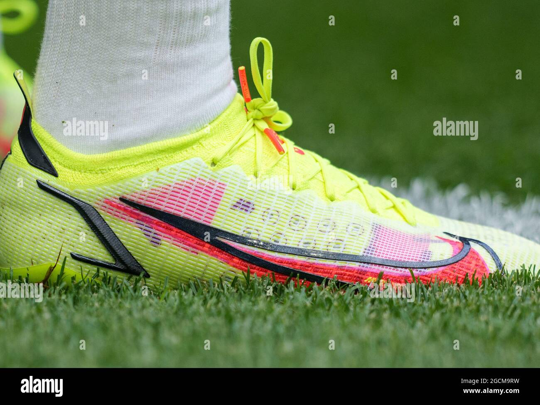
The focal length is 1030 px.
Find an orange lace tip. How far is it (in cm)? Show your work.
Pixel: (244, 84)
Edges: (241, 66), (248, 102)
Span in pixels = √((248 − 241)² + (102 − 66)²) = 37 px
True span ≈ 1.9 cm
Depth = focal length × true span / span in pixels = 1030 × 1.9 / 37 = 52.9 cm
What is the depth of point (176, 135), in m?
0.484
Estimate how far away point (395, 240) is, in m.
0.504
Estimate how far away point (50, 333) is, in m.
0.421
